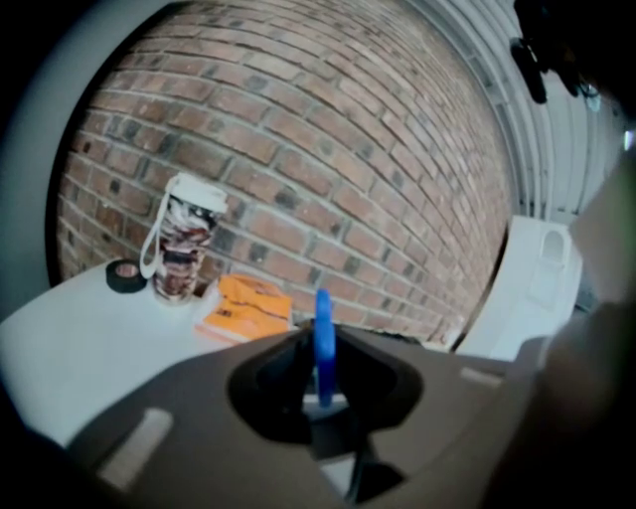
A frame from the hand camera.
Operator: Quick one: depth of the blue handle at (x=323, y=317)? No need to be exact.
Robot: 9 cm
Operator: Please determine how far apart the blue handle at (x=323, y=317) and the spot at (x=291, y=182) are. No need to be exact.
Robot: 23 cm
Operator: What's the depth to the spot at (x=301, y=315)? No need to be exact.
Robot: 32 cm
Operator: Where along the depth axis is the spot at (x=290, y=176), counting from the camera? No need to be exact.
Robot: 24 cm
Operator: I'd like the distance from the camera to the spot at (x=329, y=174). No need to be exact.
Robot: 26 cm
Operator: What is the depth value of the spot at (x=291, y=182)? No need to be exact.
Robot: 25 cm
